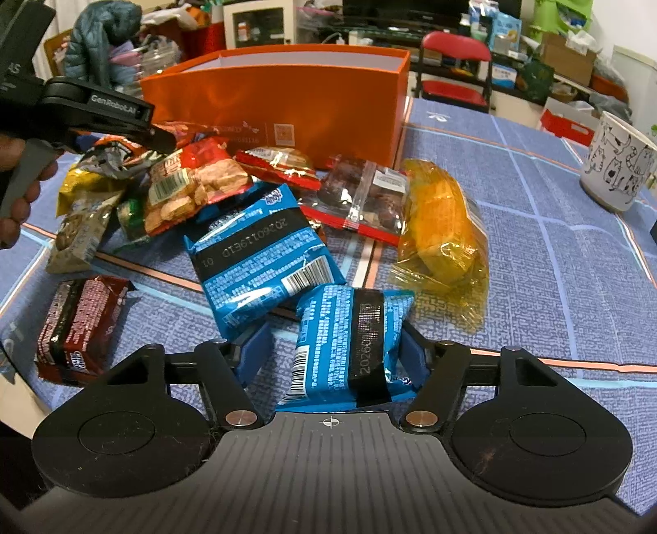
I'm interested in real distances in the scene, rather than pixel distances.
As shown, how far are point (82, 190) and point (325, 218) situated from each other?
263mm

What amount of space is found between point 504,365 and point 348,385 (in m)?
0.06

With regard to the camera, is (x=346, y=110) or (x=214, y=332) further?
(x=346, y=110)

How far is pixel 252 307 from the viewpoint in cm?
14.7

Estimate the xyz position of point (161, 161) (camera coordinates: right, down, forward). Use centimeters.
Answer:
(-14.2, -7.9, 21.5)

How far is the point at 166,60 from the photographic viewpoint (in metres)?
0.40

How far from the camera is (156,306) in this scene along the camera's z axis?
0.18m

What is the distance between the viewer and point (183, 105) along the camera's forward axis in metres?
0.27

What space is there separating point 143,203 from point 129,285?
0.279 ft

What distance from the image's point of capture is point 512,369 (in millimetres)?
70

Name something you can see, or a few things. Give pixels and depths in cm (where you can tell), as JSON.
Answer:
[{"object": "dark red bar", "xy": [78, 321], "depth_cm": 13.5}, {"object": "larger blue packet", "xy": [259, 255], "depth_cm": 15.7}, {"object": "small blue packet", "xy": [349, 337], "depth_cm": 11.8}, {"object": "cat-print mug", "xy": [616, 164]}, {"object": "yellow cake pack", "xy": [439, 230], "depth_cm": 16.8}]

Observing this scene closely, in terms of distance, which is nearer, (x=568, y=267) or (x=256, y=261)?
(x=256, y=261)

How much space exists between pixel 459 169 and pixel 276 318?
25.0 cm

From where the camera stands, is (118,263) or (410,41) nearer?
(118,263)

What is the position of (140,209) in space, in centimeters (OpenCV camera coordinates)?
(-16.2, -3.9, 21.7)

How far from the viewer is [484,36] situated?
109.5 cm

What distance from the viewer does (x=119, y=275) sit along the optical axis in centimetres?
19.4

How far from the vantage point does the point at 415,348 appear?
0.10 meters
